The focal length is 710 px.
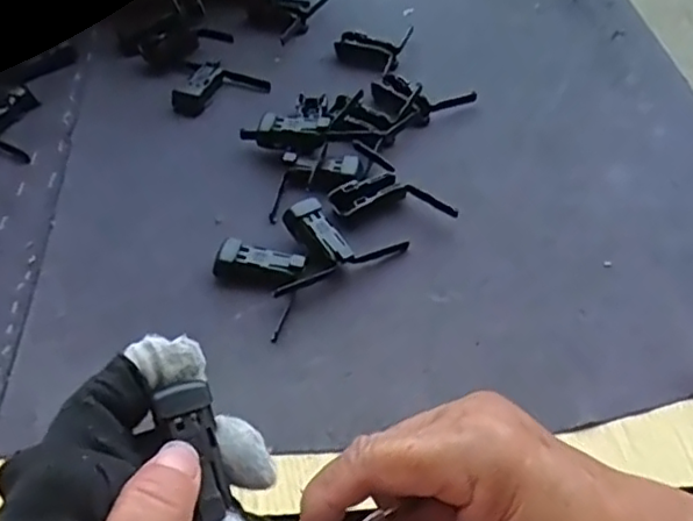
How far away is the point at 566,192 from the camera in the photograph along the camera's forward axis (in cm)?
43.8

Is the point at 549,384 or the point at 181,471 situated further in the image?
the point at 549,384

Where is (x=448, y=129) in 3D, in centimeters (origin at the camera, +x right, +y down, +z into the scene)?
(6.9, -8.9, 48.0)

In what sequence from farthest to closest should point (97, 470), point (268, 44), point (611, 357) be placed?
1. point (268, 44)
2. point (611, 357)
3. point (97, 470)

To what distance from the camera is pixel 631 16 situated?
575mm

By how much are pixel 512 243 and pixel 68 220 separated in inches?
10.08

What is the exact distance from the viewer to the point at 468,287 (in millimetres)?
386

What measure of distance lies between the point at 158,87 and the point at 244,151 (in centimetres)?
9.6

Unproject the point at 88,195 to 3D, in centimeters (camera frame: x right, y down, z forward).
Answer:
(-15.4, -3.9, 42.3)

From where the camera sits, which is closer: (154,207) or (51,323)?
(51,323)

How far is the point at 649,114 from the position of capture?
19.22 inches

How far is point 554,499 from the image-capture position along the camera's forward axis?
0.722ft

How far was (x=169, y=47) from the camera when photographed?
0.517 metres

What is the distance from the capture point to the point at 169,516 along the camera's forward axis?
0.683 ft

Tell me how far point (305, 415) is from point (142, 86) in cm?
28.5

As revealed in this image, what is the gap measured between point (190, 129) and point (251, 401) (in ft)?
0.699

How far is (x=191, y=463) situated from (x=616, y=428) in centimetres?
20.3

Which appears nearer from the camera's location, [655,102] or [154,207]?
[154,207]

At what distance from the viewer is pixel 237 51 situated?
1.732 ft

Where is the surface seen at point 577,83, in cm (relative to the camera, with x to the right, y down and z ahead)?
(16.5, -12.7, 50.7)

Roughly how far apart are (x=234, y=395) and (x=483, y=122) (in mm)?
262

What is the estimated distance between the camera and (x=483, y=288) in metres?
0.385

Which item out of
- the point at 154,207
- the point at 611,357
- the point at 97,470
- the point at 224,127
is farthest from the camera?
the point at 224,127
